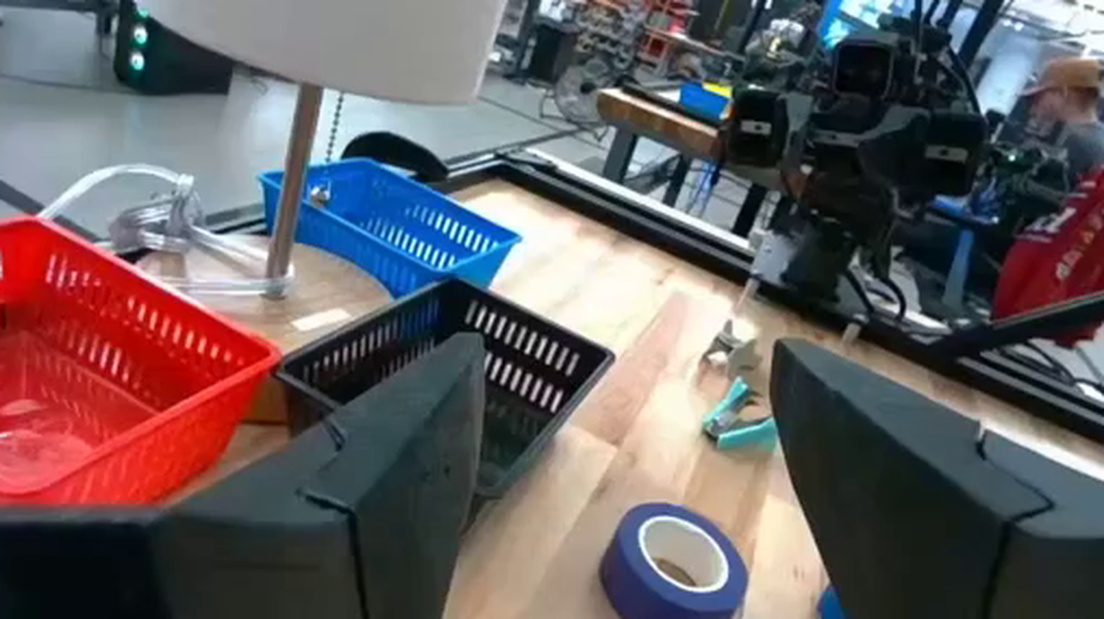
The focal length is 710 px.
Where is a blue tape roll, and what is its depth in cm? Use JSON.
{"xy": [676, 609], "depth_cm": 29.7}
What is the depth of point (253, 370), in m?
0.283
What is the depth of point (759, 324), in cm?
68.9
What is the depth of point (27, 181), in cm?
221.9
